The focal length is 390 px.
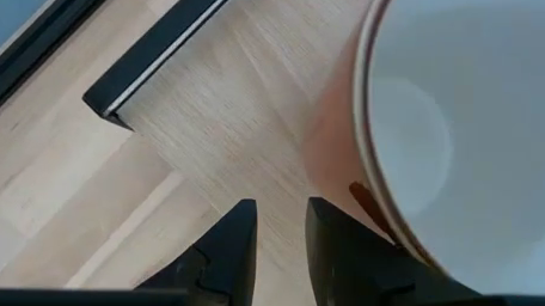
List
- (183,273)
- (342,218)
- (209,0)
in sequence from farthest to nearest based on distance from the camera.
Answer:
1. (209,0)
2. (342,218)
3. (183,273)

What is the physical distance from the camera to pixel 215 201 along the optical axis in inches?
7.45

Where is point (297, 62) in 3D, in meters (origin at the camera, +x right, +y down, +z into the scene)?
(0.012, -0.045, 0.196)

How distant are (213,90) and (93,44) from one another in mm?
191

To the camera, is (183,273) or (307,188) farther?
(307,188)

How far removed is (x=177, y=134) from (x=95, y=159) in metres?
0.167

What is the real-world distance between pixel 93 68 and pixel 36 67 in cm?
4.6

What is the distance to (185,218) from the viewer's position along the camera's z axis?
0.325 m

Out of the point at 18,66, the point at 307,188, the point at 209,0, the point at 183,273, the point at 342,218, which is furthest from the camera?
the point at 18,66

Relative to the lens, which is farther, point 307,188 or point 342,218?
point 307,188

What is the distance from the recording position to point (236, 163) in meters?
0.191

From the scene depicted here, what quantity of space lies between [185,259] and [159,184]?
269mm

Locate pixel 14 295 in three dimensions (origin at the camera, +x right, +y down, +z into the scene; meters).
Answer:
(-0.023, 0.013, 0.033)

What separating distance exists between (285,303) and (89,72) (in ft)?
0.847

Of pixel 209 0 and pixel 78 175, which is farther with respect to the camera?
pixel 78 175

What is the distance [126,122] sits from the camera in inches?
7.21

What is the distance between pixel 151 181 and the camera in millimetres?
323

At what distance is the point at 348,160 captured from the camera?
0.196m

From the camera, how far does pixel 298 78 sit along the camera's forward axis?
0.642ft

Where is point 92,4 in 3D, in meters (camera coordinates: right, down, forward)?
(-0.153, -0.126, 0.316)

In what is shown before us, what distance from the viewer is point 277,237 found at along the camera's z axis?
191mm

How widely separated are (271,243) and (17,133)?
252 mm

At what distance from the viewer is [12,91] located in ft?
1.003
